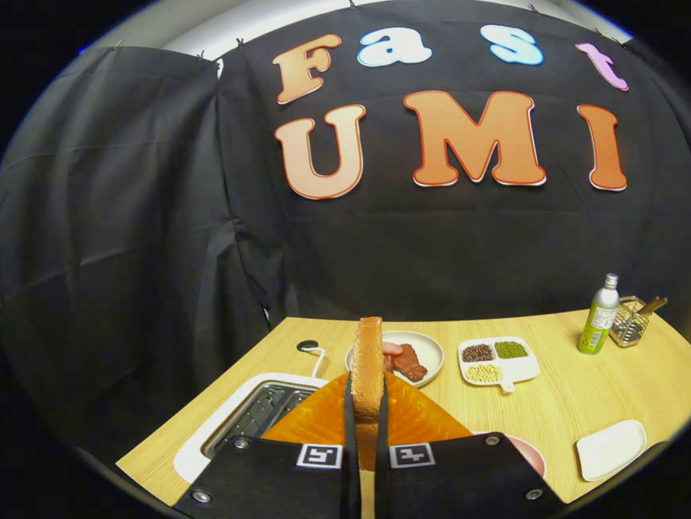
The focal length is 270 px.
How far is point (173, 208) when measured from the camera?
0.732 metres

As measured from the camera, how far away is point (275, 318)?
1051 millimetres

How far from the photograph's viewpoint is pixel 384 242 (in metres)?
0.785

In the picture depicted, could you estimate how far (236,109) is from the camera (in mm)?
820

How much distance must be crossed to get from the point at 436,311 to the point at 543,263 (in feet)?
1.226

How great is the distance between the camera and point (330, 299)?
96.6 cm

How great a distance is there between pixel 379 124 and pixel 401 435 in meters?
0.784

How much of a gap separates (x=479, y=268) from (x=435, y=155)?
1.259 ft

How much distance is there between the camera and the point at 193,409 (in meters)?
0.386

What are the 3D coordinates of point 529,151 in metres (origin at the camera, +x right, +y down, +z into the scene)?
(0.473, -0.334, 0.518)

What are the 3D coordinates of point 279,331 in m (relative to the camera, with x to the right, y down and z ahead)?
(-0.192, 0.231, 0.715)

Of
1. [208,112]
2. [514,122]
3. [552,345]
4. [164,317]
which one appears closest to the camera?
[552,345]

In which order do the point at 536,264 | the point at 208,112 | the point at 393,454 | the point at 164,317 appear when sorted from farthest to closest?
1. the point at 208,112
2. the point at 164,317
3. the point at 536,264
4. the point at 393,454

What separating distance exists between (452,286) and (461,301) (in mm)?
61

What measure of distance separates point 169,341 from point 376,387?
34.87 inches

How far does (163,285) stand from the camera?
2.322ft

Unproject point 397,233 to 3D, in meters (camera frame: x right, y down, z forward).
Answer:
(0.150, -0.086, 0.759)

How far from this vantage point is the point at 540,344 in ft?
1.518

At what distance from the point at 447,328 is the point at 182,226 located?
88.4cm

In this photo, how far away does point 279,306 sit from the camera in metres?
1.055

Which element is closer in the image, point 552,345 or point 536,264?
point 552,345

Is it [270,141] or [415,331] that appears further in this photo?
[270,141]

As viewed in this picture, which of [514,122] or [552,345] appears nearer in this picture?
[552,345]
